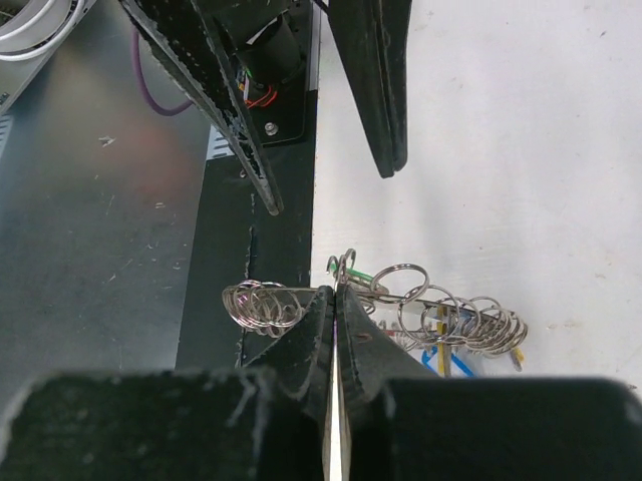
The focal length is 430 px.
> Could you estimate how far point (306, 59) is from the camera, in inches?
18
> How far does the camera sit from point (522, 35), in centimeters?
40
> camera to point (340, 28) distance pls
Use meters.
0.12
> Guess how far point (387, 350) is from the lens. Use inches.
4
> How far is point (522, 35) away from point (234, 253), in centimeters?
34
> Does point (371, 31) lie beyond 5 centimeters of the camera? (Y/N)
Y
